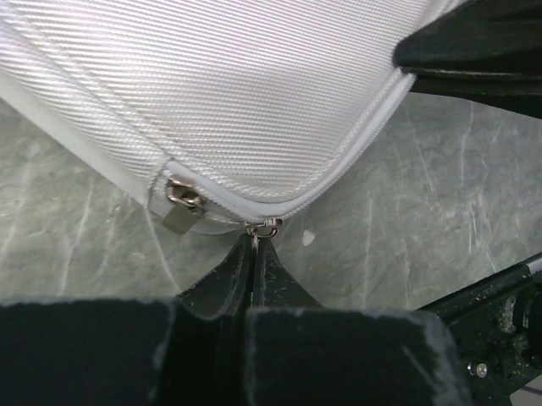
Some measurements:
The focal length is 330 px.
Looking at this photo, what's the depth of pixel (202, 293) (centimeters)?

Roughly 8.4 centimeters.

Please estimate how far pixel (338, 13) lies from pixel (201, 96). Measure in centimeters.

Roughly 6.9 centimeters.

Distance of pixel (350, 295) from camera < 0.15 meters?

No.

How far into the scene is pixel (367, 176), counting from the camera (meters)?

Roughly 0.239 meters.

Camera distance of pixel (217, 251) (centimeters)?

Roughly 19.5 centimeters.

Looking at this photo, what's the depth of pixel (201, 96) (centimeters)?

Roughly 10.8 centimeters.

